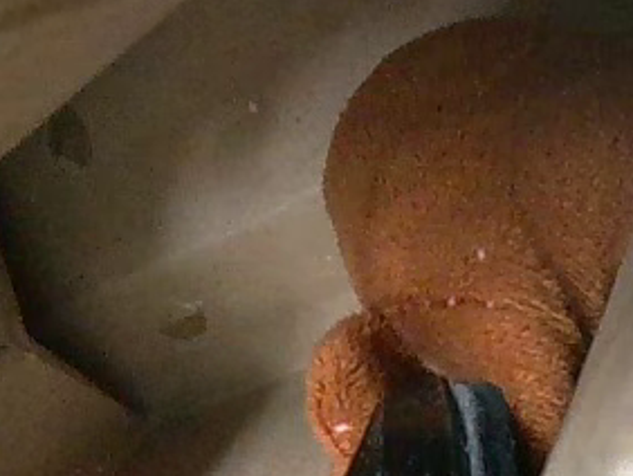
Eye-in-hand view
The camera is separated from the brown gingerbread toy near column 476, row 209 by 95 mm.
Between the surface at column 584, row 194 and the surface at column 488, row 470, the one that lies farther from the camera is the surface at column 584, row 194.
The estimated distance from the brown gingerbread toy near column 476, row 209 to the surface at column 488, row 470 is 34 mm.
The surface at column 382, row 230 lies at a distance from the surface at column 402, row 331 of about 19 mm.
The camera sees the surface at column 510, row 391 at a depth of 76 mm.
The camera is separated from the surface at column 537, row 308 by 82 mm.
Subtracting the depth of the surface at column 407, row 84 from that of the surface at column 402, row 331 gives -25 mm.
